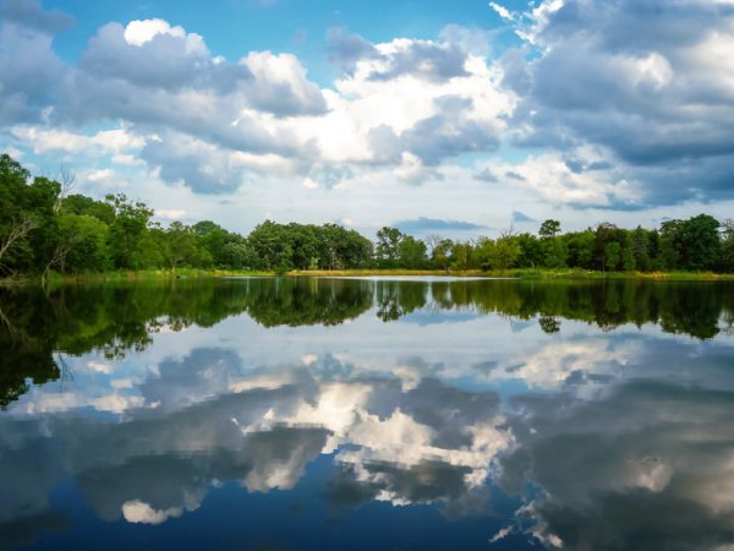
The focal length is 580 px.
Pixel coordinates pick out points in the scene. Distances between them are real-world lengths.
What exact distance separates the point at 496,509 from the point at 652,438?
3.91 meters

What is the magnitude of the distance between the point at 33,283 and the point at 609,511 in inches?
2602

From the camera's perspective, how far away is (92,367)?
14493mm

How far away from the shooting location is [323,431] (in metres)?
9.05

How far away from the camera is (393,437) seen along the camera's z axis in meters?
8.77

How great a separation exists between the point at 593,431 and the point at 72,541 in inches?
283

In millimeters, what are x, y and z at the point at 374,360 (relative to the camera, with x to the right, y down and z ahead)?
(225, 2255, 15426)

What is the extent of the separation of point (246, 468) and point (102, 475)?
1.73m

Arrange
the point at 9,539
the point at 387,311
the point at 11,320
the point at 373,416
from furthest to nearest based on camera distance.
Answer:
the point at 387,311 → the point at 11,320 → the point at 373,416 → the point at 9,539

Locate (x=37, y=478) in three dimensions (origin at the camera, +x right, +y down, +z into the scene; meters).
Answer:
(-4.00, 2.46, 7.33)

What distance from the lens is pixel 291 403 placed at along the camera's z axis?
10.8 metres

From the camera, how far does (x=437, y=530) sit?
576cm

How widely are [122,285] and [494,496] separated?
62.8 meters

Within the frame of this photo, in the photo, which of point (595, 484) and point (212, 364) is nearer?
point (595, 484)

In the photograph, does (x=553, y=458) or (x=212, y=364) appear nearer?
(x=553, y=458)

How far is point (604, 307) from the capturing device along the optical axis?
109 feet

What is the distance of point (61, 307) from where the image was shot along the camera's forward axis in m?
31.2

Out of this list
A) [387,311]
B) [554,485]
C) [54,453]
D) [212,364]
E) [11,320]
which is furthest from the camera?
[387,311]

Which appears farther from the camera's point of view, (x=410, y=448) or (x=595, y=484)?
(x=410, y=448)

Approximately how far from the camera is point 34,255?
6165 centimetres

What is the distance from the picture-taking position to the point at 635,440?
862cm

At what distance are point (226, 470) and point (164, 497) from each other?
2.96 feet

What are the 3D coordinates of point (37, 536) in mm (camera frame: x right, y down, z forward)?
(-3170, 2519, 5826)
